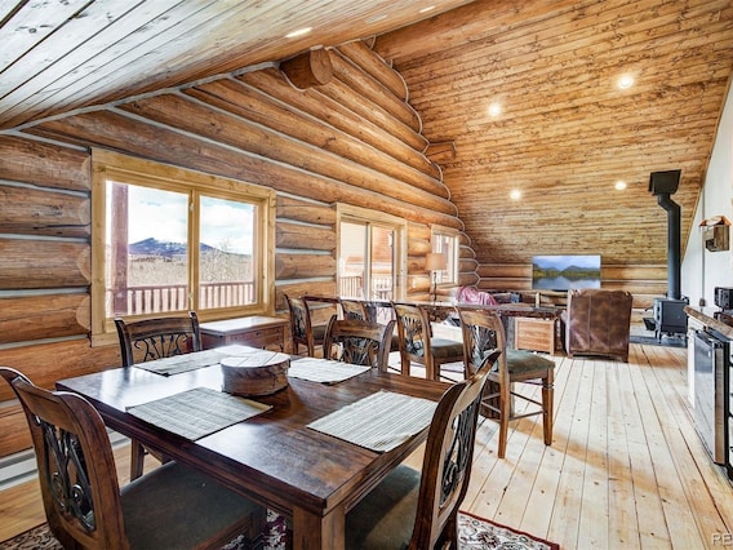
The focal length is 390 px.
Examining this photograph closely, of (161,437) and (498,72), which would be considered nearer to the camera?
(161,437)

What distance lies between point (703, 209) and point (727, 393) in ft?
18.5

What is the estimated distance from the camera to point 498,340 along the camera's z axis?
8.06ft

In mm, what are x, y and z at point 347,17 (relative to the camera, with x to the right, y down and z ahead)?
(-117, -1666, 2538)

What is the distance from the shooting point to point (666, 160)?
6054mm

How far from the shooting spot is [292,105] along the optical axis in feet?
13.9

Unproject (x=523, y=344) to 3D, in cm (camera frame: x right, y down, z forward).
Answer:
(224, 98, 549)

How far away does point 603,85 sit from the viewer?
5.24m

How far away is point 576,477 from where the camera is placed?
2349 millimetres

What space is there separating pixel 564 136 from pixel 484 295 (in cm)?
289

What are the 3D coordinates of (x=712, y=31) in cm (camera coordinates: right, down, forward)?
(406, -285, 442)

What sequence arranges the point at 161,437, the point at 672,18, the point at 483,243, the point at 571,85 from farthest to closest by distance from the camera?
the point at 483,243 > the point at 571,85 > the point at 672,18 > the point at 161,437

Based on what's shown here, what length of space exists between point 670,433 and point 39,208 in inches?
183

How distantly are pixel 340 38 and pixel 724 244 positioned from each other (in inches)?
213

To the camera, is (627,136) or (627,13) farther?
(627,136)

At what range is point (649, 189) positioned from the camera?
634 centimetres

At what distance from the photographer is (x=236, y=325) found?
314 centimetres

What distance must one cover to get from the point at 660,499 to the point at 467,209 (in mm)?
6762

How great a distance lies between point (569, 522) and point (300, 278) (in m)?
3.31

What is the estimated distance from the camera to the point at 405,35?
5022 mm

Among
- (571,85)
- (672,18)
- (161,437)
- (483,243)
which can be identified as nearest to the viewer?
(161,437)

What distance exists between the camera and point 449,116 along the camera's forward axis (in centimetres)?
641

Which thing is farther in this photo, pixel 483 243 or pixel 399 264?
pixel 483 243
